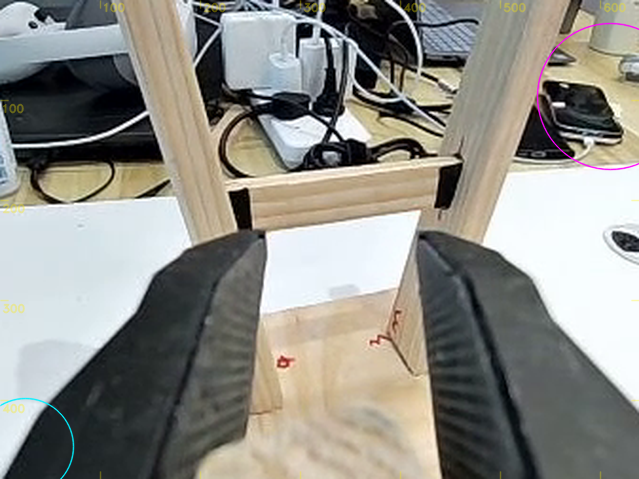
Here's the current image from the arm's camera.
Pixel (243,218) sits 23.3 centimetres from the camera.
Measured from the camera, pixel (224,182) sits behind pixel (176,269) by 13.4 centimetres.
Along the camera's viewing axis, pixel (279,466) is 6.5 centimetres out.
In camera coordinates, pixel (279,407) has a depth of 29.7 centimetres.
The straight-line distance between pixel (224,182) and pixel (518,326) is 16.2 centimetres.
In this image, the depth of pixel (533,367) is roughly 6.3 centimetres.
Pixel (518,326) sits 6.7 centimetres from the camera.
